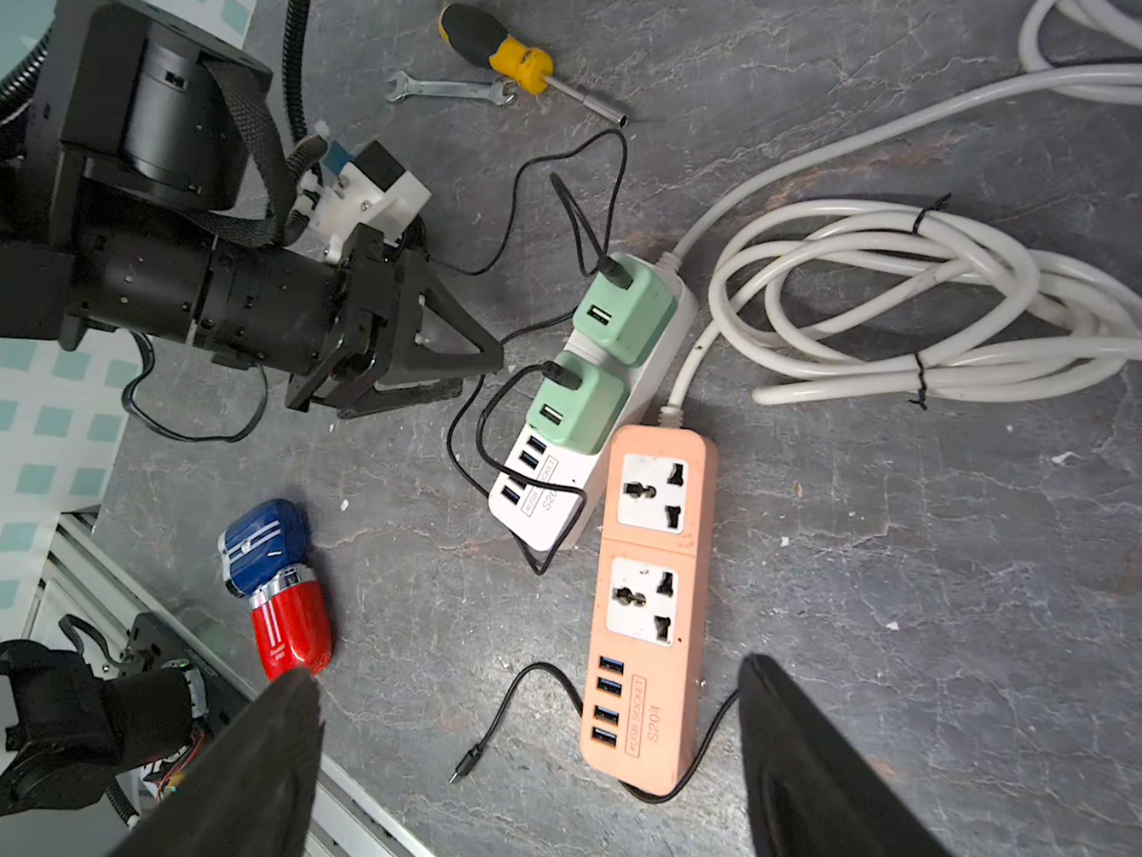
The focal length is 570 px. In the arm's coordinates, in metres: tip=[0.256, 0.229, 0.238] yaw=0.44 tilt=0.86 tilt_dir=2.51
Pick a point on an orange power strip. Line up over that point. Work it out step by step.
Orange power strip: pixel (649, 604)
Going straight down, the gripper lands at: (744, 614)
Offset right in the picture ≈ -0.039 m
Offset up in the picture ≈ 0.005 m
Picture right, in the arm's axes = (cos(yaw), sin(yaw)) = (cos(0.44), sin(0.44)) = (0.905, 0.426)
Picture up, in the arm's axes = (-sin(yaw), cos(yaw)) = (-0.426, 0.905)
Move = offset right × picture right + offset up × picture up = -0.039 × (0.905, 0.426) + 0.005 × (-0.426, 0.905) = (-0.037, -0.012) m
Goal = tip + move = (0.256, 0.229) + (-0.037, -0.012) = (0.219, 0.217) m
Length of the move = √((-0.037)² + (-0.012)²) = 0.039 m
Lined up to begin with (within 0.02 m)? 0.039 ≥ 0.02, so no
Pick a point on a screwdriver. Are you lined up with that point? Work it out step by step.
Screwdriver: pixel (513, 59)
Going straight down, the gripper lands at: (744, 614)
Offset right in the picture ≈ -0.115 m
Offset up in the picture ≈ 0.336 m
Picture right, in the arm's axes = (cos(yaw), sin(yaw)) = (cos(0.44), sin(0.44)) = (0.905, 0.426)
Picture up, in the arm's axes = (-sin(yaw), cos(yaw)) = (-0.426, 0.905)
Move = offset right × picture right + offset up × picture up = -0.115 × (0.905, 0.426) + 0.336 × (-0.426, 0.905) = (-0.247, 0.255) m
Goal = tip + move = (0.256, 0.229) + (-0.247, 0.255) = (0.009, 0.484) m
Length of the move = √((-0.247)² + 0.255²) = 0.355 m
Lined up (within 0.02 m)? 0.355 ≥ 0.02, so no
